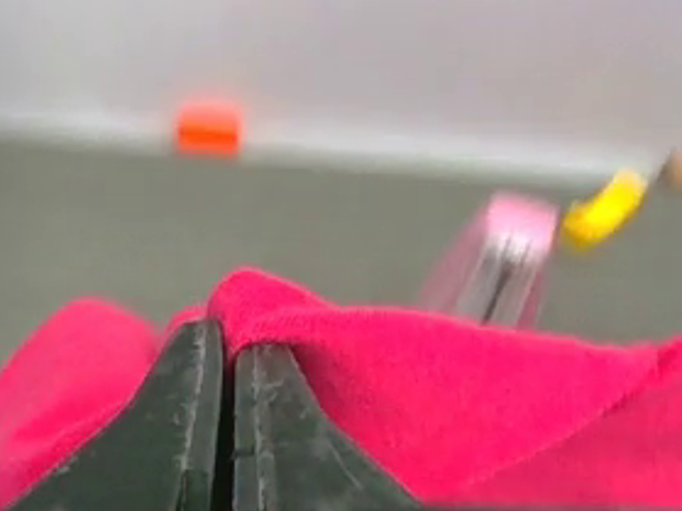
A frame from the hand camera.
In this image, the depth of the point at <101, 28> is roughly 79 cm.
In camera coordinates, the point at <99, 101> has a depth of 85 cm.
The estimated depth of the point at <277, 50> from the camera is 82 cm.
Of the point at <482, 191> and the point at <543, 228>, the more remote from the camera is the point at <482, 191>.
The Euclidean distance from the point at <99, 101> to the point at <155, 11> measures 10 cm.
